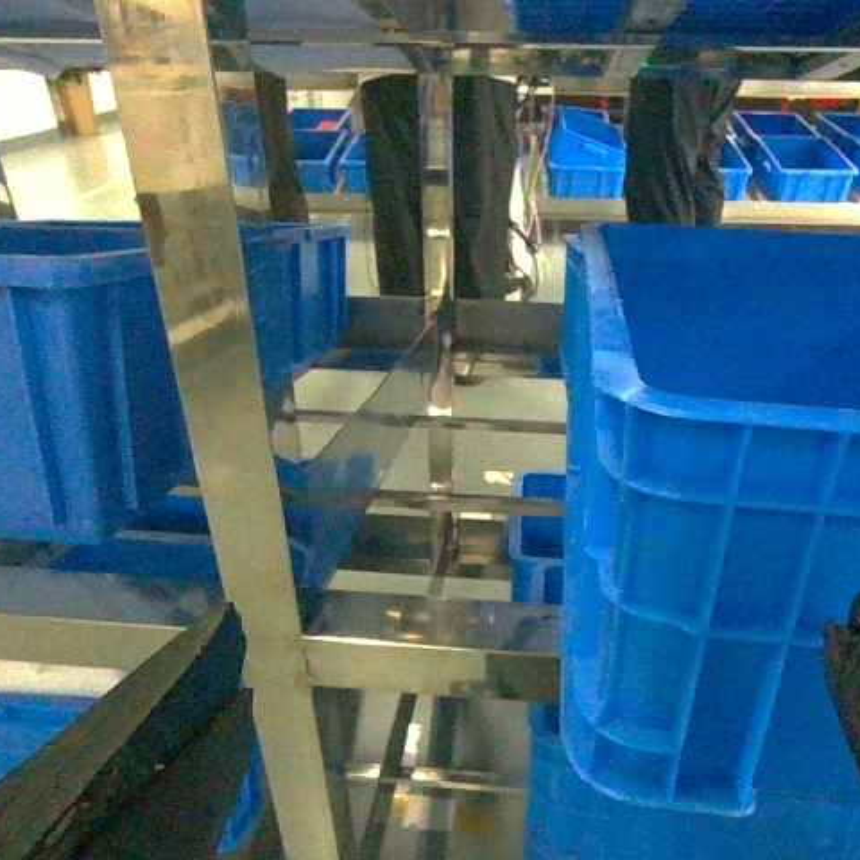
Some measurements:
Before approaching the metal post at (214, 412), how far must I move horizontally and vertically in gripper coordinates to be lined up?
left by 127 mm and down by 79 mm

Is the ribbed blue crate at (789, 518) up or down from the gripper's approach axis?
down

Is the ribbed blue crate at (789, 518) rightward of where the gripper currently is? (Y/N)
Y

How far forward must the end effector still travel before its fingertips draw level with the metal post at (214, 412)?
209 mm

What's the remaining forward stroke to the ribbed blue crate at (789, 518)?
103 mm

